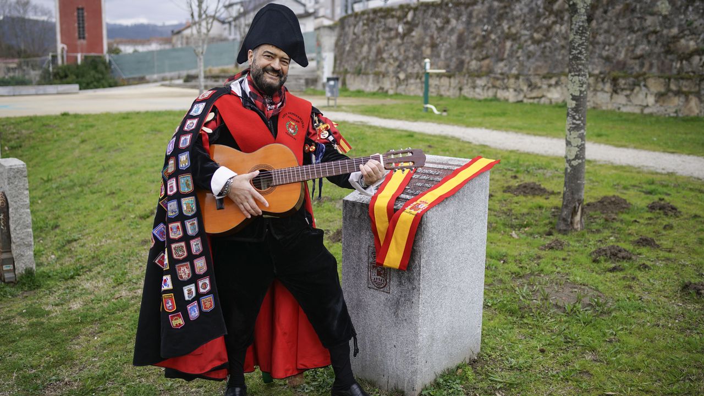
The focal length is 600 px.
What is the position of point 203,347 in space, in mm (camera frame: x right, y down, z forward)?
(-839, 849, 3373)

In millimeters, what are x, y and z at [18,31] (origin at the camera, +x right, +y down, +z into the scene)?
(-33403, -16743, 59750)

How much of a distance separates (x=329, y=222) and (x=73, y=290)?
118 inches

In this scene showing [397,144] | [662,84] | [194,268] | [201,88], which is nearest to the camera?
[194,268]

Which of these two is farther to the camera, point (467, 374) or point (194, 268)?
point (467, 374)

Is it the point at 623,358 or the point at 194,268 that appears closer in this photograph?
the point at 194,268

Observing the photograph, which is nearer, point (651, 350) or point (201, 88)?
point (651, 350)

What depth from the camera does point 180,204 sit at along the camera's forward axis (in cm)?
321

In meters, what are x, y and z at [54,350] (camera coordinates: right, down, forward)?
(-2.44, 1.26, 4.90)

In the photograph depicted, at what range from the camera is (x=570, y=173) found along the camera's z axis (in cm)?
684

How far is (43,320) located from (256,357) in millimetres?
2912

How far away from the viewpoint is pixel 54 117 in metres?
15.8

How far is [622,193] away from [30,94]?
2781cm

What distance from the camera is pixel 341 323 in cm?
356

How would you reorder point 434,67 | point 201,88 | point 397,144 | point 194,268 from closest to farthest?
point 194,268, point 397,144, point 201,88, point 434,67

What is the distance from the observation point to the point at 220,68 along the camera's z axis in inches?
1577

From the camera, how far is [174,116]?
1566 cm

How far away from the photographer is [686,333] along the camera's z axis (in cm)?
450

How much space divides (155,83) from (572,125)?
3312 centimetres

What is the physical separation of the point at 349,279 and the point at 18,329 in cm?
346

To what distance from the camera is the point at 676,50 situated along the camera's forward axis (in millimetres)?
16031

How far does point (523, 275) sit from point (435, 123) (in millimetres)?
9065

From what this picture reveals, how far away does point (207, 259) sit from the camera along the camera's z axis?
3.29 m
